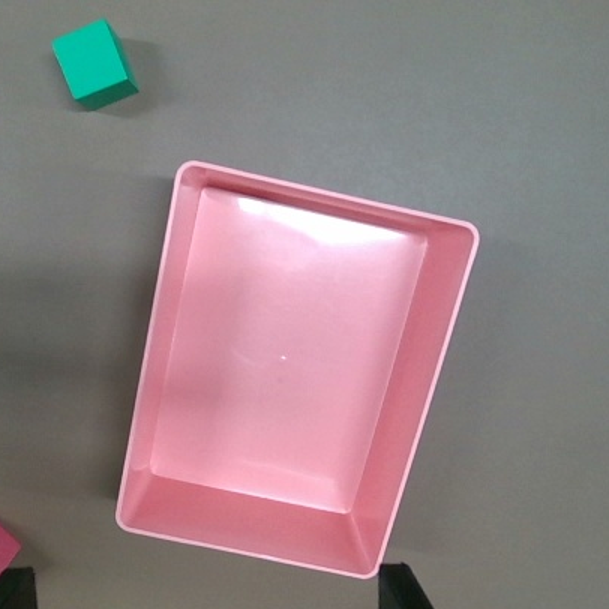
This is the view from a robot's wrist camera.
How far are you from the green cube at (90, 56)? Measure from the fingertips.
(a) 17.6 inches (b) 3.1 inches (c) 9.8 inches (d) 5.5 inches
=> (a)
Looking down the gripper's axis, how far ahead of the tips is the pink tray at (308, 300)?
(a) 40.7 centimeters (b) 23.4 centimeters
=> (a)
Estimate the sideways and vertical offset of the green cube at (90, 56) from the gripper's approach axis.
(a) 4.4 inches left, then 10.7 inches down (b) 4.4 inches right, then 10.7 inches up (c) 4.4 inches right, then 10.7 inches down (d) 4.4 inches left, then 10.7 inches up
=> (d)
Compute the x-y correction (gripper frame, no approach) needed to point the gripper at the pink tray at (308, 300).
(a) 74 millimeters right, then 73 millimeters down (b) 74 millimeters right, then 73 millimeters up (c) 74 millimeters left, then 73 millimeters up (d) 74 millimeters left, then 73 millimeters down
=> (b)
